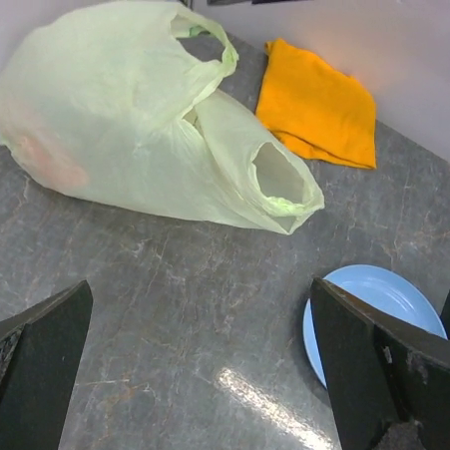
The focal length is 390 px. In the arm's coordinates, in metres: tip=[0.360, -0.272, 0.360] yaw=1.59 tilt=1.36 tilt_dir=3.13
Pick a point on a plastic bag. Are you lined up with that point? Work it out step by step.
Plastic bag: at (129, 130)
Spot straight below the gripper: (166, 393)
Error right in the picture ≈ -0.055 m
Error up in the picture ≈ 0.245 m
Picture right, in the arm's axes = (cos(yaw), sin(yaw)) = (cos(1.59), sin(1.59)) = (-0.019, 1.000)
Picture up, in the arm's axes = (-sin(yaw), cos(yaw)) = (-1.000, -0.019)
Move = error right · picture right + error up · picture up = -0.055 · (-0.019, 1.000) + 0.245 · (-1.000, -0.019) = (-0.244, -0.060) m
New position = tip + move = (0.360, -0.272) + (-0.244, -0.060) = (0.116, -0.332) m
Distance to move = √((-0.244)² + (-0.060)²) = 0.251 m
Lined up (within 0.02 m)? 0.251 ≥ 0.02, so no
